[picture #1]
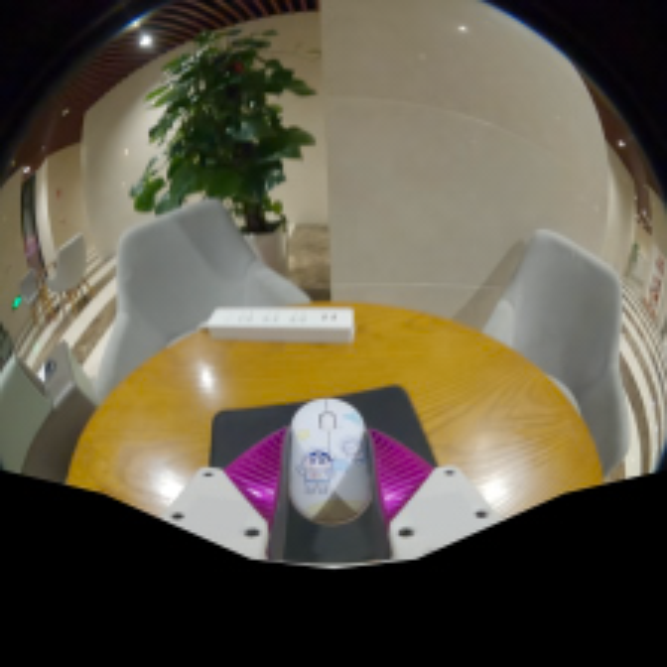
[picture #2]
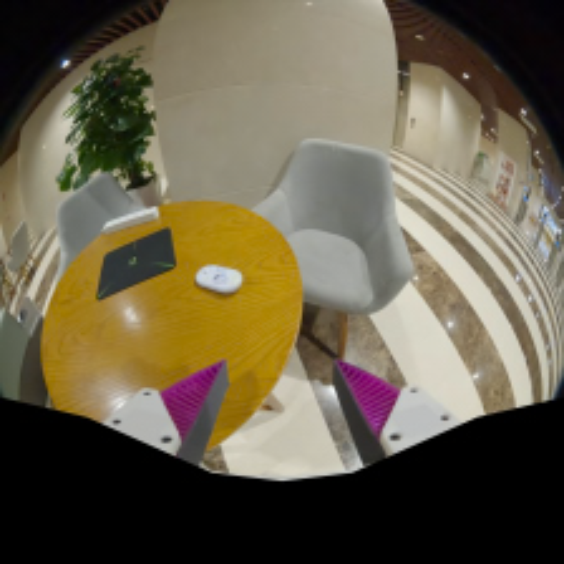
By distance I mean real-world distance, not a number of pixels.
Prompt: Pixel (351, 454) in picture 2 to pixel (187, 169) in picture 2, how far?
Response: Around 67in.

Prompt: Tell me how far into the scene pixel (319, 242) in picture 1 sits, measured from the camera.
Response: Around 119in.

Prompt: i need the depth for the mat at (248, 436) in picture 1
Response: Around 11in.

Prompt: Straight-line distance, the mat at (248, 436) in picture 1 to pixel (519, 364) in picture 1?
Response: Around 16in.

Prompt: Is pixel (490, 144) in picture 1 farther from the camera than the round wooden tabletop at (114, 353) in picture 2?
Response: Yes.

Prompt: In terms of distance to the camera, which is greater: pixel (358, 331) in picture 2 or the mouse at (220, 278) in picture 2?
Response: Pixel (358, 331) in picture 2.

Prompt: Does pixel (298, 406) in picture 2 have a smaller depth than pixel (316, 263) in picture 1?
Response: Yes.

